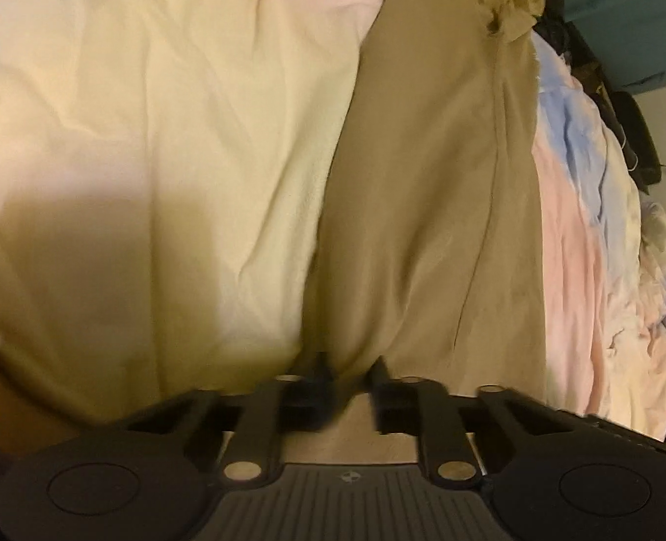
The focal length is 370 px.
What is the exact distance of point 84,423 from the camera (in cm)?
9.2

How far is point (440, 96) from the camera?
7.70 inches

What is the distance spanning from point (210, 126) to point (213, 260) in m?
0.054

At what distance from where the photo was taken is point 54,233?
3.77 inches

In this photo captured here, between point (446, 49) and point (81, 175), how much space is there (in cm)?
23.2

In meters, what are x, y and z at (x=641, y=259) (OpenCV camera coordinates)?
(0.809, -0.030, 0.708)

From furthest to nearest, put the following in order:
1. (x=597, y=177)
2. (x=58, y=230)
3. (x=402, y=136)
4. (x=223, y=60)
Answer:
(x=597, y=177), (x=402, y=136), (x=223, y=60), (x=58, y=230)

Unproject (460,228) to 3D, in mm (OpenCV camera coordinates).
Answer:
(67, -22, 183)

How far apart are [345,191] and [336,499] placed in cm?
12.3

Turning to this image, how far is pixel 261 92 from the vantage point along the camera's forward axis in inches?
5.61

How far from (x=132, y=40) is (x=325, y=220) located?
116mm

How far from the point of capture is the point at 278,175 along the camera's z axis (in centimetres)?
14.0

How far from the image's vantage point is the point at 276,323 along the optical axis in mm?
138

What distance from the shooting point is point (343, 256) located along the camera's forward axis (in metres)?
0.146

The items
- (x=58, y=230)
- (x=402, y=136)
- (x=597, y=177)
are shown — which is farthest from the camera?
(x=597, y=177)

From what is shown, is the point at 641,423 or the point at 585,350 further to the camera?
the point at 641,423

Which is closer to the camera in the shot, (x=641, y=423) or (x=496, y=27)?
(x=496, y=27)

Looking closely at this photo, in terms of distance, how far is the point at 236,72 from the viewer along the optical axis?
0.454ft

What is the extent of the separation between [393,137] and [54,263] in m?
0.157

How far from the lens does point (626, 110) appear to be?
1306mm

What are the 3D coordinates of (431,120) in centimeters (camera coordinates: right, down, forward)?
(5.4, -8.5, 18.8)

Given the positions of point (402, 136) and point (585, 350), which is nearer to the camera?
point (402, 136)

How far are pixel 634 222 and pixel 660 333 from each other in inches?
13.43
